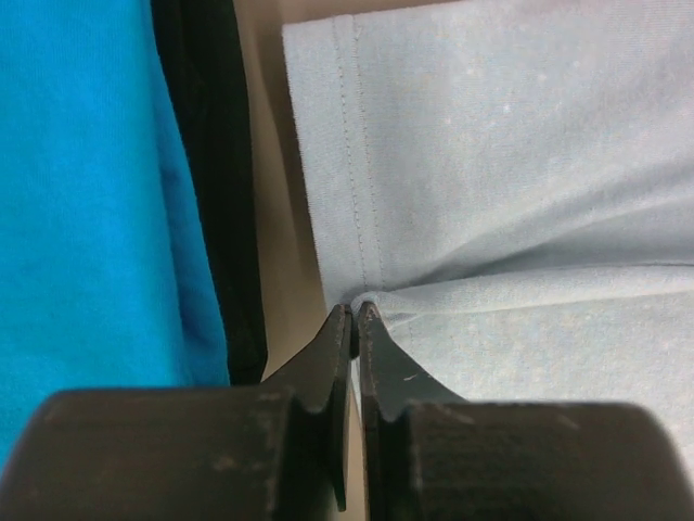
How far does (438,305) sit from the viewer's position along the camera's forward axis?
163 millimetres

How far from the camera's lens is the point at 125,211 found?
0.095 metres

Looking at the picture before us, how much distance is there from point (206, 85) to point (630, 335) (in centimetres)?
18.3

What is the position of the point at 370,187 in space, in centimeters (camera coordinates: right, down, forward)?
(0.6, -2.7, 15.3)

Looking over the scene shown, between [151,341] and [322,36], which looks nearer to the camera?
[151,341]

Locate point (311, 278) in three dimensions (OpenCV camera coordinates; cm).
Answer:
(-1.6, 0.7, 16.6)

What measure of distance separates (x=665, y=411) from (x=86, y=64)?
0.771 ft

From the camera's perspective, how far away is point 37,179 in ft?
0.308

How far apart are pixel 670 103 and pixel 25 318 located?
0.670 feet

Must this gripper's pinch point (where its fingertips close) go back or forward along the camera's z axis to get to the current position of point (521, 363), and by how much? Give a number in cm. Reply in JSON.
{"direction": "forward", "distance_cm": 2.4}

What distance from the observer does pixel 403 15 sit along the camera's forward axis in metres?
0.138

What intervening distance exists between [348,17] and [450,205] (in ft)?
0.237

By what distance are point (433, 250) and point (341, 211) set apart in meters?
0.037

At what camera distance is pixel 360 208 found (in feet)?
0.505

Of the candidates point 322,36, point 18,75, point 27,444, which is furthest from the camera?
point 322,36

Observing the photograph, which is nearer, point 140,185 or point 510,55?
point 140,185

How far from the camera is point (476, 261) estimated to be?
161 mm

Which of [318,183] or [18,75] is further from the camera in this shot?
[318,183]

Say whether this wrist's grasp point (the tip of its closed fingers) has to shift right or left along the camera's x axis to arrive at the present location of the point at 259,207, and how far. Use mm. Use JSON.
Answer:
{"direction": "left", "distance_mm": 36}

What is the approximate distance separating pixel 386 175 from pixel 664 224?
10.7 centimetres

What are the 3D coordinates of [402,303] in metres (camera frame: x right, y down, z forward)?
(0.019, 0.016, 0.162)

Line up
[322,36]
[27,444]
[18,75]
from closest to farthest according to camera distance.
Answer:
1. [27,444]
2. [18,75]
3. [322,36]

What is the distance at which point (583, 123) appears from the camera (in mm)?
147

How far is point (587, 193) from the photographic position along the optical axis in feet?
0.503

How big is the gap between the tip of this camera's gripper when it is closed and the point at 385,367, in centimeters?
6.0

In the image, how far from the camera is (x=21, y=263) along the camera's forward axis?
0.096 meters

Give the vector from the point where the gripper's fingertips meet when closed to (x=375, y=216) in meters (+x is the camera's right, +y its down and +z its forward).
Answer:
(0.008, -0.035, 0.006)
